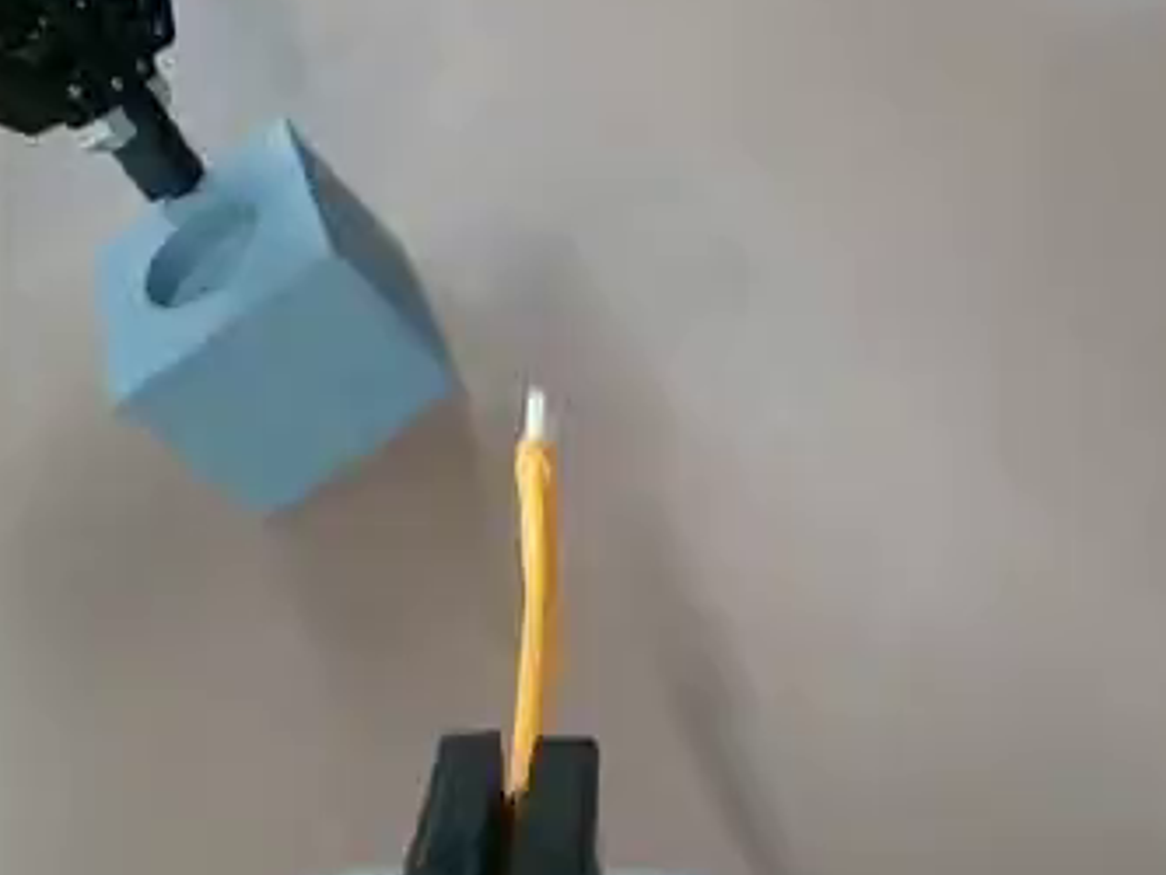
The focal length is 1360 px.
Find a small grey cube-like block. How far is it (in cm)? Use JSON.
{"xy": [267, 323], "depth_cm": 43.7}
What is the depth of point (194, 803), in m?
0.426
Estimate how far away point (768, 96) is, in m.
0.501
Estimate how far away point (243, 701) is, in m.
0.443
